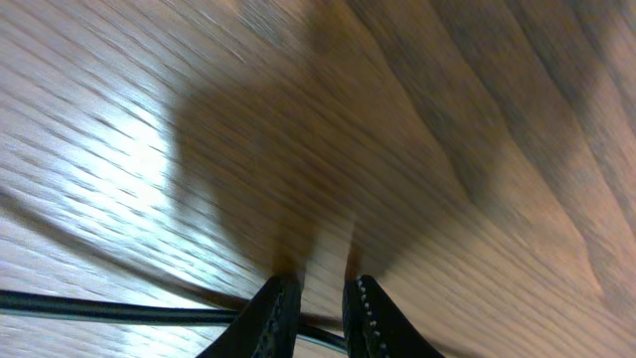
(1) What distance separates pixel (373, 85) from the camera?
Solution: approximately 7.7 centimetres
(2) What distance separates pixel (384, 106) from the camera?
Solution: approximately 8.0 centimetres
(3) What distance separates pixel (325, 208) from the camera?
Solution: approximately 8.8 centimetres
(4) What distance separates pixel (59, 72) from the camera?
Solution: approximately 6.5 centimetres
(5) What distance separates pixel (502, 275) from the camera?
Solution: approximately 11.0 centimetres
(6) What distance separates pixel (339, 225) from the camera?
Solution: approximately 9.1 centimetres
